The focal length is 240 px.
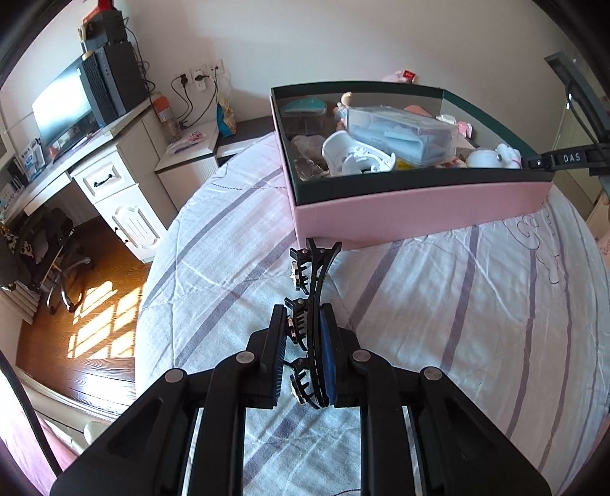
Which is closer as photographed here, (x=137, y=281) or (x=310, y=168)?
(x=310, y=168)

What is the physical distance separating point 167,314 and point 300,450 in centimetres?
11.6

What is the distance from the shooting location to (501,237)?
14.9 cm

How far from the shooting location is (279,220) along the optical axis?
0.177 metres

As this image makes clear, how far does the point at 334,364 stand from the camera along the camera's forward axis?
0.240ft

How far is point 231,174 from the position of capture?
0.733 ft

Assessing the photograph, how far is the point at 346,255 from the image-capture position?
0.153m

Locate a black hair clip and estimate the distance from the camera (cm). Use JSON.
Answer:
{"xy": [311, 289], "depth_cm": 12.2}

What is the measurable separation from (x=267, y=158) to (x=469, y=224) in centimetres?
20.6

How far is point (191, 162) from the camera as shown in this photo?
0.879 m

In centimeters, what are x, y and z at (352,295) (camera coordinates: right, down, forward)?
(3.1, 2.6, 13.5)

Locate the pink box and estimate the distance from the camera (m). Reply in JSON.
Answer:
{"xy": [419, 206], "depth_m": 0.132}

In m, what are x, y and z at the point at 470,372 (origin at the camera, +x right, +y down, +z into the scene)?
(0.097, 0.069, 0.094)

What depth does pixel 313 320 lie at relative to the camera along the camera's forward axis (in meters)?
0.109

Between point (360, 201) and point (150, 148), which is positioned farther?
point (150, 148)

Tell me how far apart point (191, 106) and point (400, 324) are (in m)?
1.329

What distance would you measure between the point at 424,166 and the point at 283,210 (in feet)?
0.373

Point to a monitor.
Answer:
[64, 111]

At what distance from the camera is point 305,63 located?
0.921 metres

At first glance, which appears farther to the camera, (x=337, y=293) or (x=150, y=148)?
(x=150, y=148)
